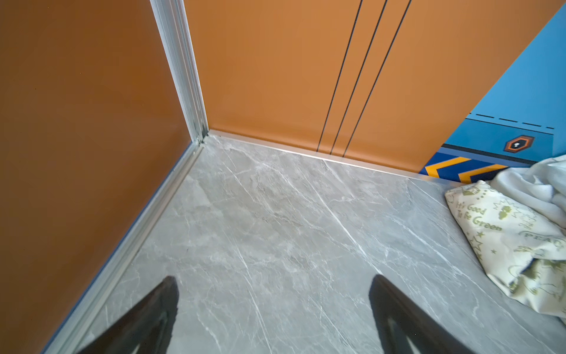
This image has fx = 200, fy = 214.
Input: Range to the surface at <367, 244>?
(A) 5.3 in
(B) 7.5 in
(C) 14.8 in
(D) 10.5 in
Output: C
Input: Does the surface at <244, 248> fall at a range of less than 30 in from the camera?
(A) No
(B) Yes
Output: B
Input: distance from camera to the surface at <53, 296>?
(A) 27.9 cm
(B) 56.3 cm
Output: A
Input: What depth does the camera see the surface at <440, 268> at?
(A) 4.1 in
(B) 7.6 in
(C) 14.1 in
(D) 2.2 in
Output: C
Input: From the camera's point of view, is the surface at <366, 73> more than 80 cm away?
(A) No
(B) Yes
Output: A
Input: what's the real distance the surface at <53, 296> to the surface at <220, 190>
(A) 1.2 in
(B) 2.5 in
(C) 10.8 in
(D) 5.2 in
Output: C
